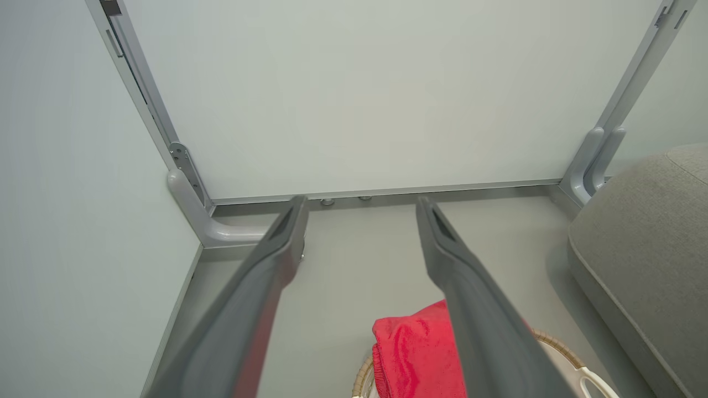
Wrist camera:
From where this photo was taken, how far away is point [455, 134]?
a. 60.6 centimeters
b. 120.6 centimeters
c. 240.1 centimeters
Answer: a
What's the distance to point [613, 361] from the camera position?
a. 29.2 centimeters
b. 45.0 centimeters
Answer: b
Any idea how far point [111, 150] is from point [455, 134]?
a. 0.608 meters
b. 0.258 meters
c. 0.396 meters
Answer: a
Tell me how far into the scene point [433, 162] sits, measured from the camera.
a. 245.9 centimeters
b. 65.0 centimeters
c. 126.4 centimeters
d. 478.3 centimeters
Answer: b
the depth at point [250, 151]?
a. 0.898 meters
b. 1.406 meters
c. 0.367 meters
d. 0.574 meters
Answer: d
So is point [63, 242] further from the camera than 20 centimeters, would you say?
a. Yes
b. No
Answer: a
